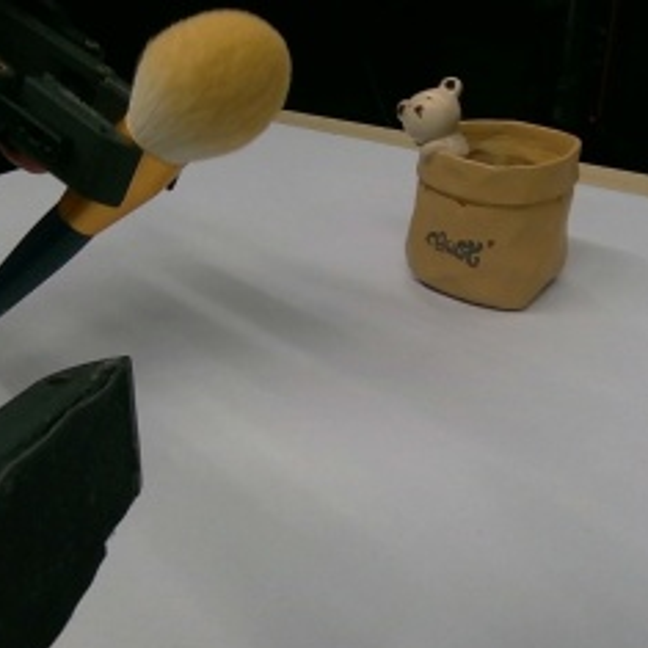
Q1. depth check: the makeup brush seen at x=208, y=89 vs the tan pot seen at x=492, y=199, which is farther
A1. the tan pot

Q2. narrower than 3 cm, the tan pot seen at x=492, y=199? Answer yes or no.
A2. no

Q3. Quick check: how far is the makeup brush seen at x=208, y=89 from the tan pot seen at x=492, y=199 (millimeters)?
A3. approx. 145 mm

